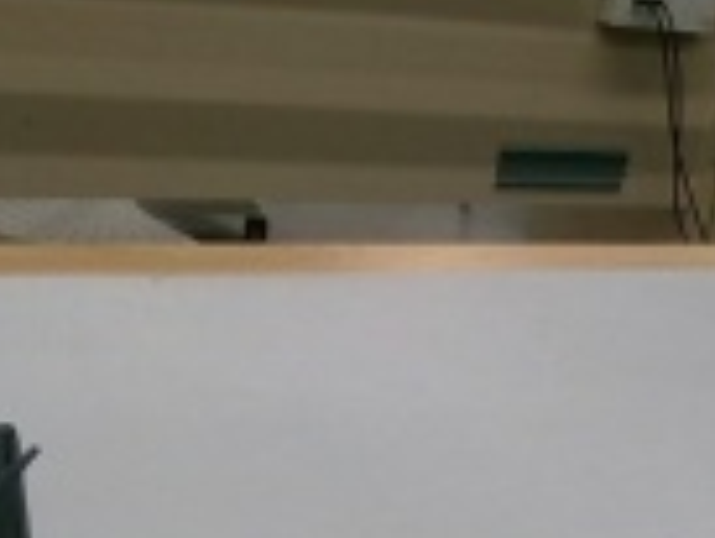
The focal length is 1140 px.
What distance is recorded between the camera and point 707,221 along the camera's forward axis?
1.81m

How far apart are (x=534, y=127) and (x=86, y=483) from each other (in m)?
1.43

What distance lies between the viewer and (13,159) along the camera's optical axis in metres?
1.50

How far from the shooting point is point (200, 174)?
61.76 inches

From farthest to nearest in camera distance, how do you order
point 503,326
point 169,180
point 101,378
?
point 169,180, point 503,326, point 101,378

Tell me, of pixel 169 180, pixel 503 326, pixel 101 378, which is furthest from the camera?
pixel 169 180

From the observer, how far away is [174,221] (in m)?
2.11

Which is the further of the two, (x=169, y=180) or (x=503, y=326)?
(x=169, y=180)

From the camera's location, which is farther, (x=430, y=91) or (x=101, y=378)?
(x=430, y=91)

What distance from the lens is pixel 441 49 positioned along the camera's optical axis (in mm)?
1592

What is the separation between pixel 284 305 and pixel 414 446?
0.12 metres

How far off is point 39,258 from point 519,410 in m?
0.26

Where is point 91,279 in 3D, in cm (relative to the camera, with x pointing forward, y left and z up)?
(45.6, 10.4, -0.5)

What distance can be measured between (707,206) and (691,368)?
1.44 m

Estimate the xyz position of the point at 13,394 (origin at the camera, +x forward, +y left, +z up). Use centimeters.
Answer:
(35.9, 10.7, -4.0)

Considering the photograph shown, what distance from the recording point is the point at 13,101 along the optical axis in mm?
1471

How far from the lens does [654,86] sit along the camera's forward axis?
1699 mm

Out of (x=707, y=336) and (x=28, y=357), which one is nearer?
(x=28, y=357)

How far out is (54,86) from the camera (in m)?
1.48

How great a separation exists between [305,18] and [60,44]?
1.016 feet

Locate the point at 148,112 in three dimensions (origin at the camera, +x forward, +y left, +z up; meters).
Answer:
(1.518, 0.267, 0.197)

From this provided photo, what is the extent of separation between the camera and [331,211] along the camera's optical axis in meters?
1.75

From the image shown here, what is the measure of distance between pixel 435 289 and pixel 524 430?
0.418ft
